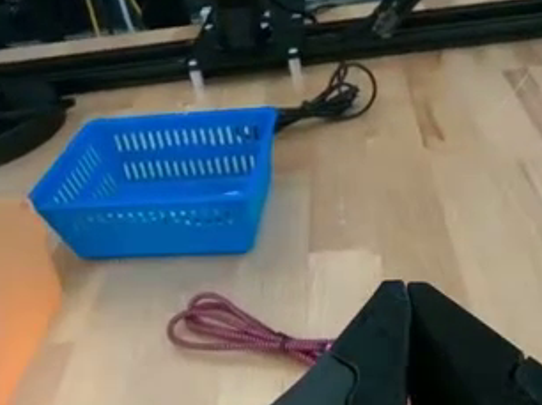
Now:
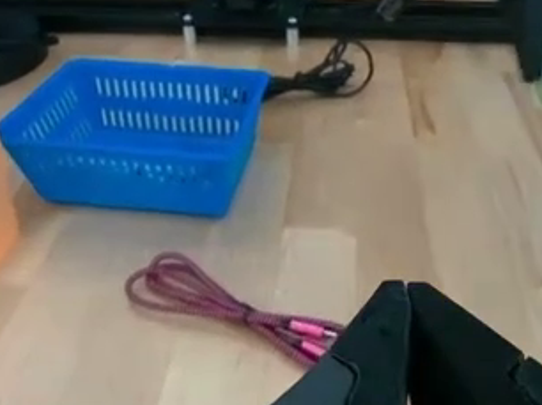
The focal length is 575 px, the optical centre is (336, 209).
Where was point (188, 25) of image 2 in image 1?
[194, 70]
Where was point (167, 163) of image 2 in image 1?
[191, 208]
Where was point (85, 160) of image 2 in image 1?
[115, 215]
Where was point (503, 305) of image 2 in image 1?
[532, 302]
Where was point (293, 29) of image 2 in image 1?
[294, 59]
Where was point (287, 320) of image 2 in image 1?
[323, 344]
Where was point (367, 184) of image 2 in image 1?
[384, 201]
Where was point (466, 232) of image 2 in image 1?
[487, 235]
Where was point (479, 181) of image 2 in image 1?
[493, 183]
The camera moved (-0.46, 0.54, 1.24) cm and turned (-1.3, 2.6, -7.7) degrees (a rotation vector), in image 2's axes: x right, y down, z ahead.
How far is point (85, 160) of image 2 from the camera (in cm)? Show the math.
Same point in image 1: (115, 215)
Lens distortion: small
Without the rotation = (115, 215) rotated by (1.3, -2.6, 7.7) degrees = (87, 170)
Shift in y = 170 - 160 = 10 px
Pixels from centre = 170 - 209 = -39 px
Depth = (focal length * move down - pixels from centre * move ahead) / shift = (575 * 0.54 - (-39) * 1.24) / 10 = (310.5 - (-48.36)) / 10 = 358.86 / 10 = 35.9 cm
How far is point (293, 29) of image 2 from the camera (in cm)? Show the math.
Same point in image 1: (294, 59)
Lens distortion: small
Without the rotation = (294, 59) rotated by (1.3, -2.6, 7.7) degrees = (289, 38)
Shift in y = 38 - 29 = 9 px, too small to triangulate
Depth: about 58.7 cm
